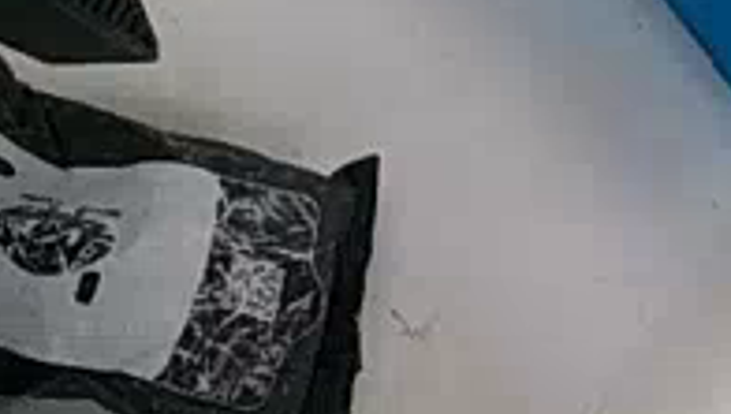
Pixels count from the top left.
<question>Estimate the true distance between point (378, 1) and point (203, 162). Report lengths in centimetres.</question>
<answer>9.9 centimetres</answer>
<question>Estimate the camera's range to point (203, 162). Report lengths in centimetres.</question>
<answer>20.5 centimetres</answer>
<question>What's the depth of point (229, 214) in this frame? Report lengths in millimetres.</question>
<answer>197 millimetres</answer>
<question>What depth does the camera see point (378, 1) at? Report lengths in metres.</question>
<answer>0.273 metres</answer>
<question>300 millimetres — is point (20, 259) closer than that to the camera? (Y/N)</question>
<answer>Y</answer>
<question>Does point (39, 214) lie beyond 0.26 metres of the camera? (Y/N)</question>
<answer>N</answer>
